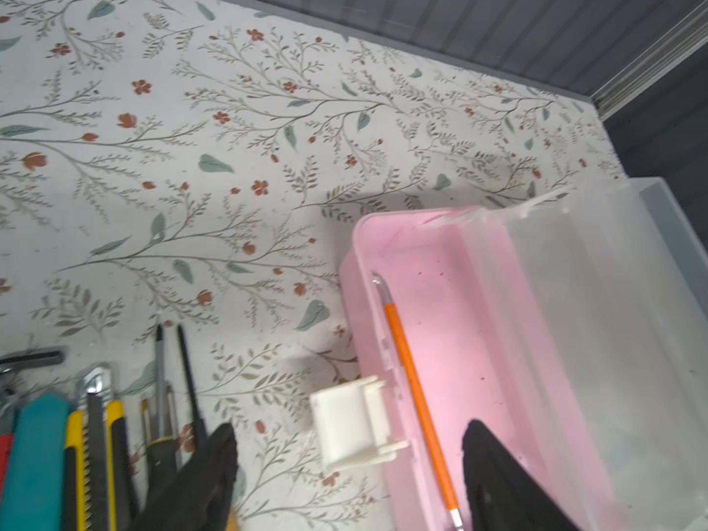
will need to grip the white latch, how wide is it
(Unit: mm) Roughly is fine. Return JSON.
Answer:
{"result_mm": 48}
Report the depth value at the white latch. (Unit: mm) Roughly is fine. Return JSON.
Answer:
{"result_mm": 227}
